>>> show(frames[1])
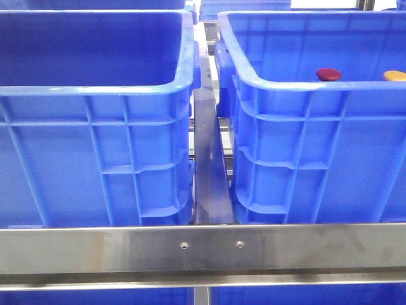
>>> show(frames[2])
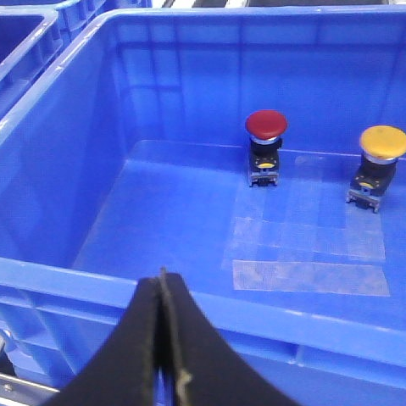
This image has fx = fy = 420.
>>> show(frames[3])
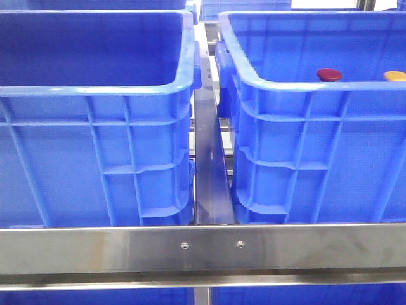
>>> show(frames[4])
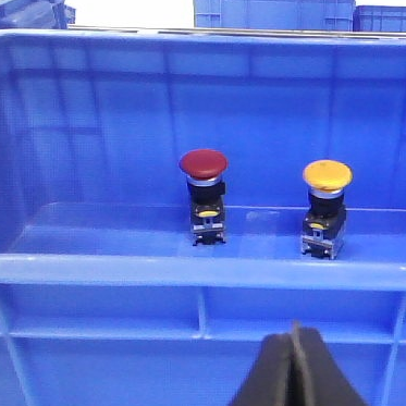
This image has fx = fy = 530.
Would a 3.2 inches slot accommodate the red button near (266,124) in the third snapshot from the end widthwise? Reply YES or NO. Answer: YES
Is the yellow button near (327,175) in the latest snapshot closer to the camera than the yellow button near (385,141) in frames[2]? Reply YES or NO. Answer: NO
